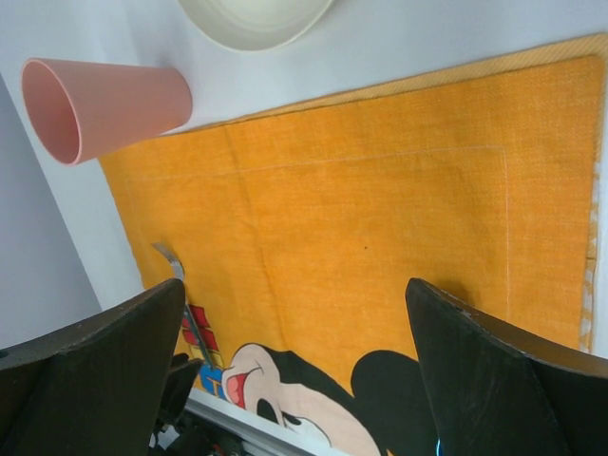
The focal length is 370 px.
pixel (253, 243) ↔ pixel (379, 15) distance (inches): 9.8
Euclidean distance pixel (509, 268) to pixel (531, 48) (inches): 5.7
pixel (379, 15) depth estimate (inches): 10.0
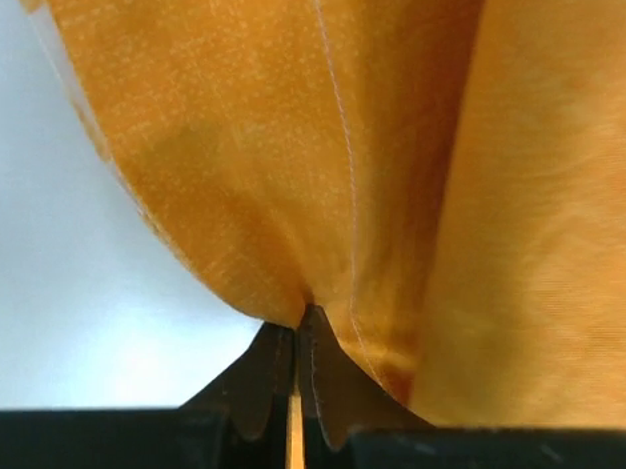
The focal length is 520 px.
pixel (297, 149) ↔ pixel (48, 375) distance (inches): 4.0
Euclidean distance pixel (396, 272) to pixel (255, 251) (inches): 1.8
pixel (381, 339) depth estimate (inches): 6.4
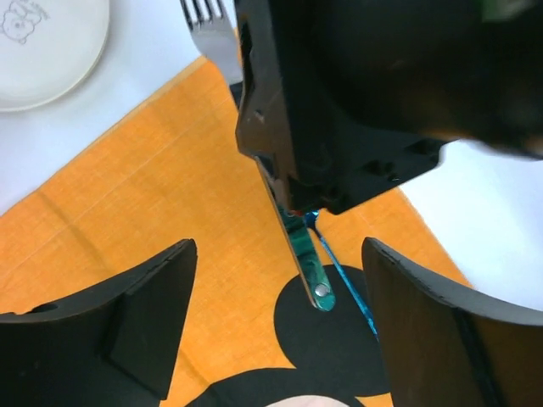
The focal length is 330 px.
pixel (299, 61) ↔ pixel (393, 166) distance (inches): 1.8
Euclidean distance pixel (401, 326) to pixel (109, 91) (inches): 14.0
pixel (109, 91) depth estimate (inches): 13.4
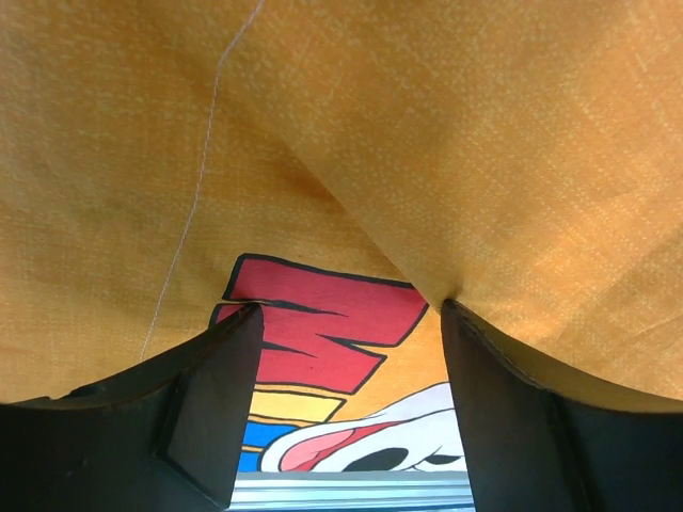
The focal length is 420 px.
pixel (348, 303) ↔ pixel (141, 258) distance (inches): 2.7
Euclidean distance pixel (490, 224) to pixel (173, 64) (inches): 3.7
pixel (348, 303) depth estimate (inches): 5.9
